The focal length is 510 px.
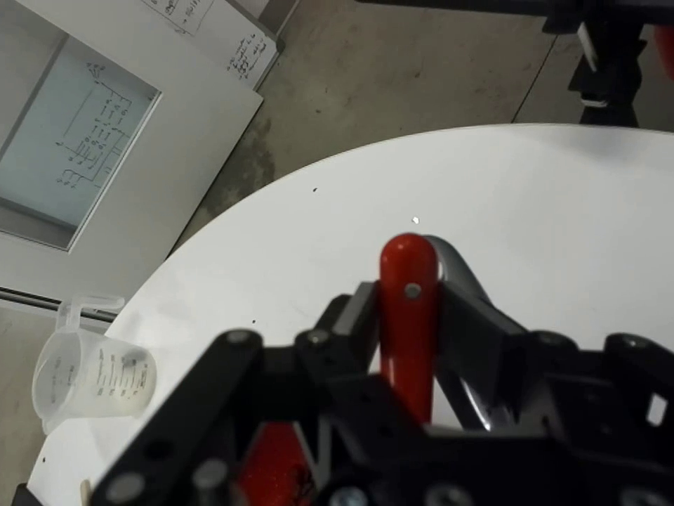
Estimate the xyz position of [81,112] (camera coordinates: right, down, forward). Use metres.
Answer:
(-0.768, -0.420, 1.505)

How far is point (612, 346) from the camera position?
0.122 meters

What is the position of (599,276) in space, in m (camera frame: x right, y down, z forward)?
(0.144, 0.013, 0.293)

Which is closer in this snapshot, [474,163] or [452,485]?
[452,485]

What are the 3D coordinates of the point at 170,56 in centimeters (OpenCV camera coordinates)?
(-50.1, -58.9, 152.2)

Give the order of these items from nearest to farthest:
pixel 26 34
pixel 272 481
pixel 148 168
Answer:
pixel 272 481 < pixel 26 34 < pixel 148 168

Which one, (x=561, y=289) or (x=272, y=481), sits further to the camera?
(x=272, y=481)

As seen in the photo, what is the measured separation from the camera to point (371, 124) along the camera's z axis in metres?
1.428

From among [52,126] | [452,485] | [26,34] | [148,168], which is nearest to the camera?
[452,485]

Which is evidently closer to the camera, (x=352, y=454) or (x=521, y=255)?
(x=352, y=454)

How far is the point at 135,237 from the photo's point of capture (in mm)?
1718

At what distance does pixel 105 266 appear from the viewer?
1.688 m

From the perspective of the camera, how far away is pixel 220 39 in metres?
1.647

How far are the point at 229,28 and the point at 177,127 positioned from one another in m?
0.364

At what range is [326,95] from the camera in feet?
5.152

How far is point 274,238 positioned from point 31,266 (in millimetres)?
1314

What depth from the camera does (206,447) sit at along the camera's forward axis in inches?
3.47

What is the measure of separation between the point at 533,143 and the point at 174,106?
1.468 m

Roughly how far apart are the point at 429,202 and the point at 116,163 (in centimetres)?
150.7

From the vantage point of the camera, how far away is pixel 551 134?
0.332 meters

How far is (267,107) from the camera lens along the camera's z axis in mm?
1741

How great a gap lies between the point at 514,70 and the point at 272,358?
1243 mm

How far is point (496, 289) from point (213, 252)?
284 mm
